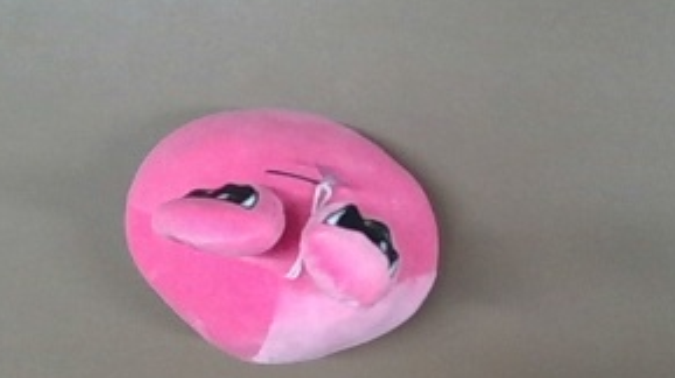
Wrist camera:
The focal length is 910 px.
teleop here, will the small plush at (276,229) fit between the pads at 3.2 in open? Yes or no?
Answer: no
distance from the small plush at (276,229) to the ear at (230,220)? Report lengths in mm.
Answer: I get 24 mm.
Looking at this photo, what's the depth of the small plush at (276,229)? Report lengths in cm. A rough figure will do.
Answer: The depth is 43 cm.
